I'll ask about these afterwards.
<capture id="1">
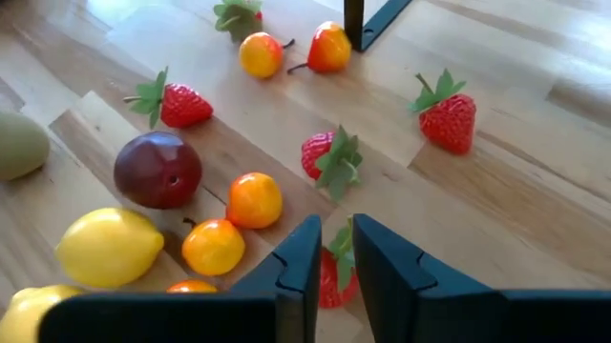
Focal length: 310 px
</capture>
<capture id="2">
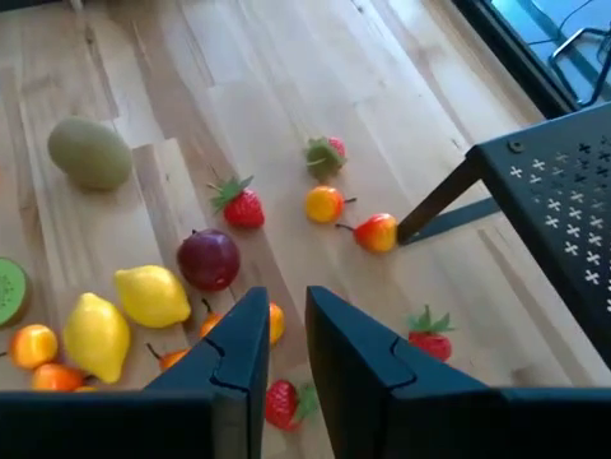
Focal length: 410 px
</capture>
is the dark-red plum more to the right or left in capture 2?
Left.
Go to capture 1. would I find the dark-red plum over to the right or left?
Left.
